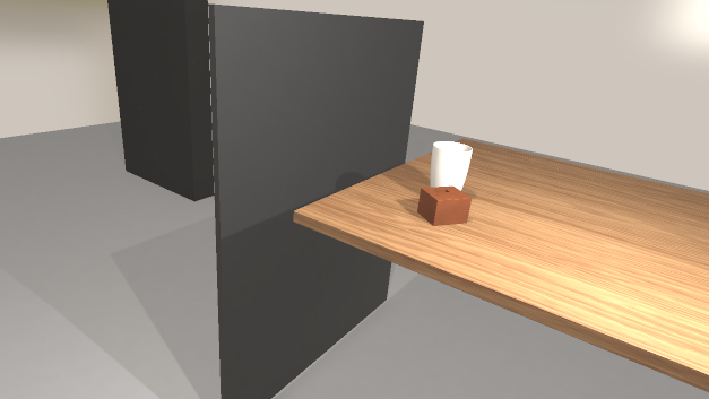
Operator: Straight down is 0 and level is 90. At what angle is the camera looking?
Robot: approximately 68 degrees
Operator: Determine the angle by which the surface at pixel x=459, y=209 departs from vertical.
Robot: approximately 0 degrees
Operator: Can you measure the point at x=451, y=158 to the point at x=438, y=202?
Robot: approximately 135 millimetres
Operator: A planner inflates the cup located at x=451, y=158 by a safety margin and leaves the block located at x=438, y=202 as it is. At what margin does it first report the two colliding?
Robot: approximately 9 millimetres
